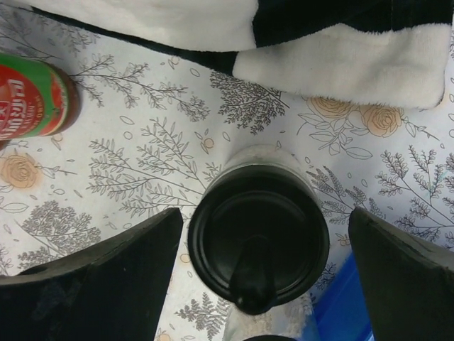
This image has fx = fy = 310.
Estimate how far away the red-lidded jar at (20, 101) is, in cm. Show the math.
True span ~ 4.7 cm
Endpoints: (20, 57), (20, 136)
Span in pixels = 136 - 57 = 79 px
Depth = focal length * true span / span in pixels = 310 * 4.7 / 79 = 18.4 cm
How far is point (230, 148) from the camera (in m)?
0.233
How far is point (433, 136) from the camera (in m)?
0.228
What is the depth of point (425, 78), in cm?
20.1
